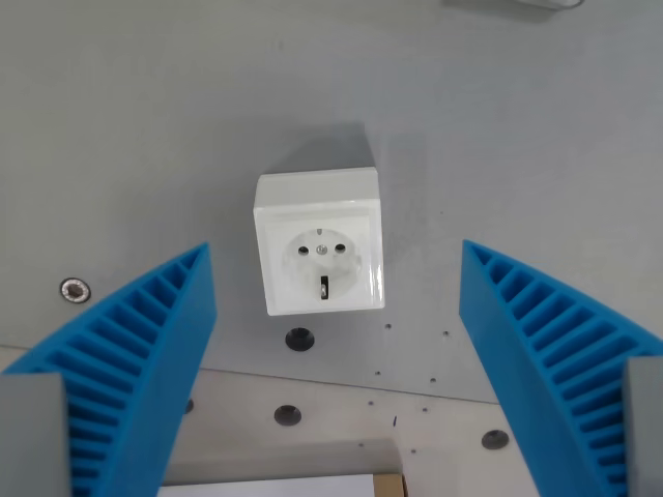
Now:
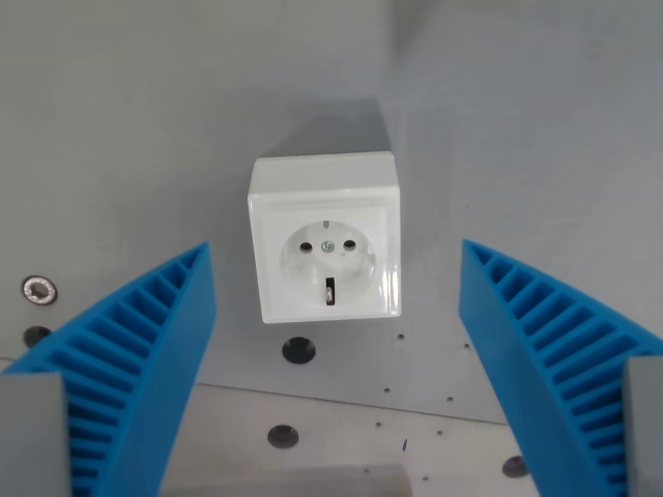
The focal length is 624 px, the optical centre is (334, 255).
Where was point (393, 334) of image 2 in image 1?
[381, 324]
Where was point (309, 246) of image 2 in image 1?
[306, 250]
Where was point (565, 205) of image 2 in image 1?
[526, 210]
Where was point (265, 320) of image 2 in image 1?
[270, 312]
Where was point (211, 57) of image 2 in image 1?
[221, 91]
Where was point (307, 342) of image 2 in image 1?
[307, 332]
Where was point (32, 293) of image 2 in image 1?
[69, 293]
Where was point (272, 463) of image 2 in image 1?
[278, 439]
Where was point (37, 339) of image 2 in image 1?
hidden
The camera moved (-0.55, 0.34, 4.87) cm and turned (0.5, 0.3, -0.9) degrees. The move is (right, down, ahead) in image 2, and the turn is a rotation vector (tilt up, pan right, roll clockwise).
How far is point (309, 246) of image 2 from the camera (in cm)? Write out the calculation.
Same point in image 1: (306, 250)
Lens distortion: small
Corrected for the turn = (306, 250) rotated by (-0.5, -0.3, 0.9) degrees = (303, 255)
Shift in y = 255 - 246 = 9 px, too small to triangulate
Depth: about 28.0 cm
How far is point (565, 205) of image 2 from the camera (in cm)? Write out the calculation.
Same point in image 1: (526, 210)
Lens distortion: small
Corrected for the turn = (526, 210) rotated by (-0.5, -0.3, 0.9) degrees = (523, 219)
Shift in x = 523 - 565 = -42 px
Pixels from centre = 523 - 334 = 189 px
Depth = (focal length * move right - pixels from centre * move ahead) / shift = (624 * (-0.55) - 189 * 4.87) / (-42) = (-343.2 - 920.43) / (-42) = -1263.63 / (-42) = 30.1 cm
